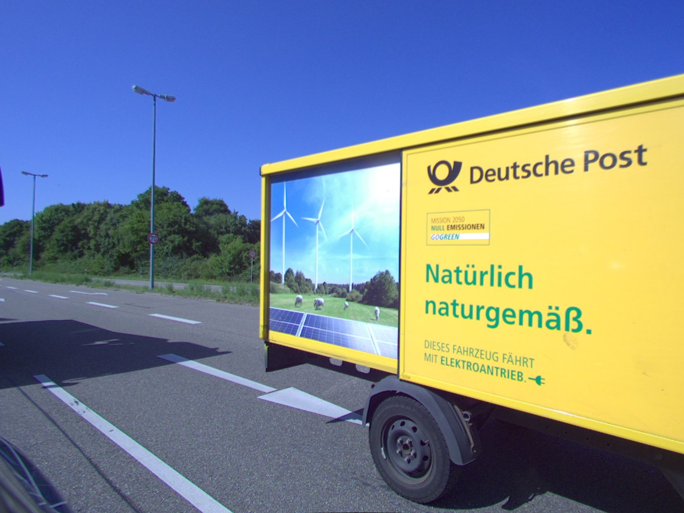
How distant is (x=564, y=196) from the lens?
2314mm

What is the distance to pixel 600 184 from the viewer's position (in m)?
1.85

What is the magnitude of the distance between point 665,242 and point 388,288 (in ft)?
4.85

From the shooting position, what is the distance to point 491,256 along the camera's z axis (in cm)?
222

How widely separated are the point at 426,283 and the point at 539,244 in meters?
0.69

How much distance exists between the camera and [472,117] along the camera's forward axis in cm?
226

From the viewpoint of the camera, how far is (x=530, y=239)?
2.06 metres

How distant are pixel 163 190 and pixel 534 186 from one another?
64.9m

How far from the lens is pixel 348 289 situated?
300 cm

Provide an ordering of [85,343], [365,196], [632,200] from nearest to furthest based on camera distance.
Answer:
[632,200]
[365,196]
[85,343]

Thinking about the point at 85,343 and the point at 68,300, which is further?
the point at 68,300

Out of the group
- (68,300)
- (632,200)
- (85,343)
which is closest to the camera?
(632,200)

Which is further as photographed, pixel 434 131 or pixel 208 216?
pixel 208 216

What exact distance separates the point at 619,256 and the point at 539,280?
359 mm

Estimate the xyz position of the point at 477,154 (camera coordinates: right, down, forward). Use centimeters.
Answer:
(73, -53, 227)

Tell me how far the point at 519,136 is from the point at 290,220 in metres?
1.92

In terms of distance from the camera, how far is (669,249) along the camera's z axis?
5.51ft

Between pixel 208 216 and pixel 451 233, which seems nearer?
pixel 451 233

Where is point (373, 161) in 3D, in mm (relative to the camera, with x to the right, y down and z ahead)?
(214, -620, 2863)

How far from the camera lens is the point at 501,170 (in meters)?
2.18

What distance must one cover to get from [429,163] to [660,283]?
50.5 inches

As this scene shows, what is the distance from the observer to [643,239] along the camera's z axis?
1.75m

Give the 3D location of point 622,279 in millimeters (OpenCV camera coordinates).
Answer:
(1217, 97, 1793)
